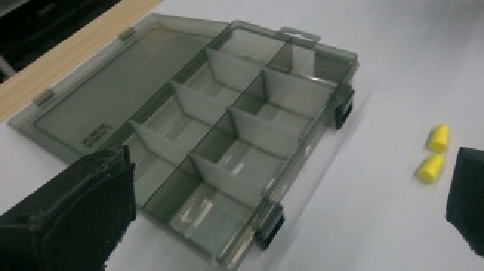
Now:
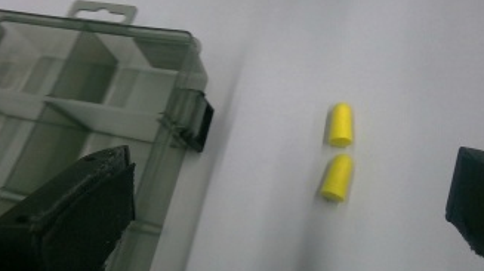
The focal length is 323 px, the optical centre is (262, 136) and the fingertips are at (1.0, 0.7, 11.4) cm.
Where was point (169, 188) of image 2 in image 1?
[315, 142]
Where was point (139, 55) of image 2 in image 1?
[311, 65]
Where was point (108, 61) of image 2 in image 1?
[286, 67]
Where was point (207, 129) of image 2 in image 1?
[346, 118]
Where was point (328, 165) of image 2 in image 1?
[425, 160]
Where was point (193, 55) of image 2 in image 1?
[352, 71]
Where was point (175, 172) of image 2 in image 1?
[321, 134]
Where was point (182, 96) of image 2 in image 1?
[342, 90]
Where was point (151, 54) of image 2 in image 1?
[320, 66]
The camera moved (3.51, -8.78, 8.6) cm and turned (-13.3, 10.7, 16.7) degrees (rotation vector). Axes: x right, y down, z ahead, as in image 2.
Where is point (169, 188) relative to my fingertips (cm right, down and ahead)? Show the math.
Same point in image 1: (315, 142)
Lens distortion: small
With the camera's turn undone = (315, 142) rotated by (13.3, -10.7, -16.7) degrees = (244, 60)
Parallax in y = 60 - 188 = -128 px
Pixels from centre = 60 - 136 = -76 px
Depth = (focal length · move down - pixels from centre · move ahead) / parallax = (323 · (-8.78) - (-76) · 8.6) / (-128) = (-2835.94 - (-653.6)) / (-128) = -2182.34 / (-128) = 17.0 cm
Right of the camera = (x - centre x) · depth / focal length = (169 - 262) · 17.0 / 323 = -4.9 cm
Down from the camera = (y - centre y) · depth / focal length = (188 - 136) · 17.0 / 323 = 2.7 cm
Offset = (right, down, depth) - fingertips = (-4.9, 2.7, 17.0) - (1.0, 0.7, 11.4) = (-5.9, 2.0, 5.6) cm
If I closed now, would that point be between the fingertips? no
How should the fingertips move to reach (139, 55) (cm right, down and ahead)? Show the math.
Same point in image 1: (311, 65)
Lens distortion: small
With the camera's turn undone = (311, 65) rotated by (13.3, -10.7, -16.7) degrees = (217, -21)
Parallax in x = 217 - 139 = 78 px
Pixels from centre = 217 - 262 = -45 px
Depth = (focal length · move right - pixels from centre · move ahead) / parallax = (323 · 3.51 - (-45) · 8.6) / 78 = (1133.73 - (-387)) / 78 = 1520.73 / 78 = 19.5 cm
Right of the camera = (x - centre x) · depth / focal length = (139 - 262) · 19.5 / 323 = -7.4 cm
Down from the camera = (y - centre y) · depth / focal length = (55 - 136) · 19.5 / 323 = -4.9 cm
Offset = (right, down, depth) - fingertips = (-7.4, -4.9, 19.5) - (1.0, 0.7, 11.4) = (-8.4, -5.6, 8.1) cm
If I closed now, would that point be between the fingertips? no
